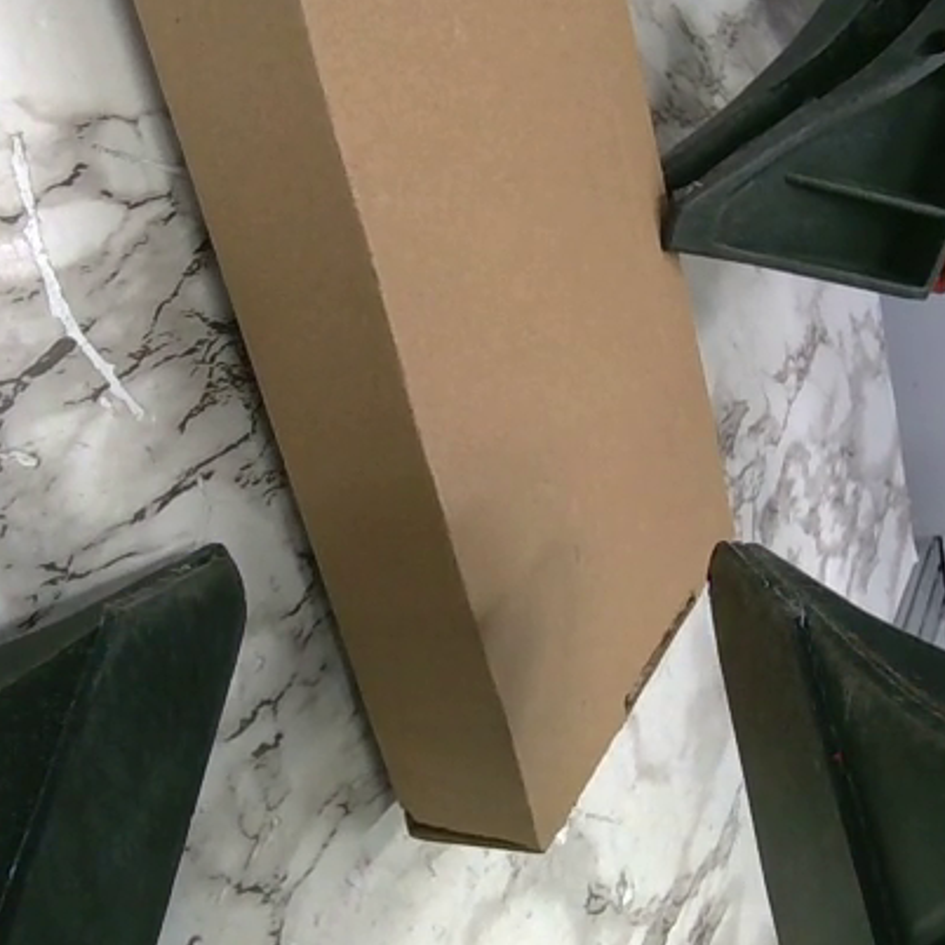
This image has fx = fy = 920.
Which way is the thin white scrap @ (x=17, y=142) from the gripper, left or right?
Left.
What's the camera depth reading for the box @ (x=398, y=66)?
14 cm.
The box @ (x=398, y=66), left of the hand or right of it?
Left.
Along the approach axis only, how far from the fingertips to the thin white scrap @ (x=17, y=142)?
3 cm.
